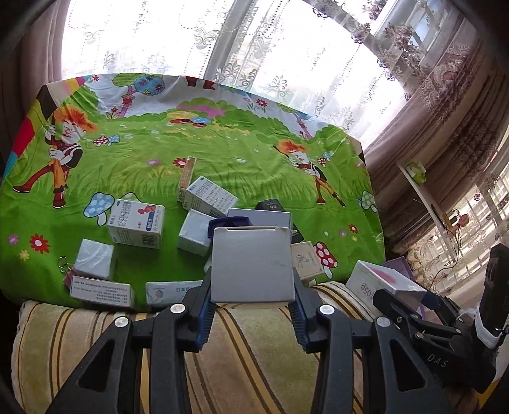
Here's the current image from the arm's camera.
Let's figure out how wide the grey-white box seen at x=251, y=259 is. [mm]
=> 39 millimetres.
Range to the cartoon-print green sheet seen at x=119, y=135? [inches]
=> 12.7 inches.
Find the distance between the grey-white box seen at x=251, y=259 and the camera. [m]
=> 0.095 metres.
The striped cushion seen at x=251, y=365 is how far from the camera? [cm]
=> 12.8 centimetres.
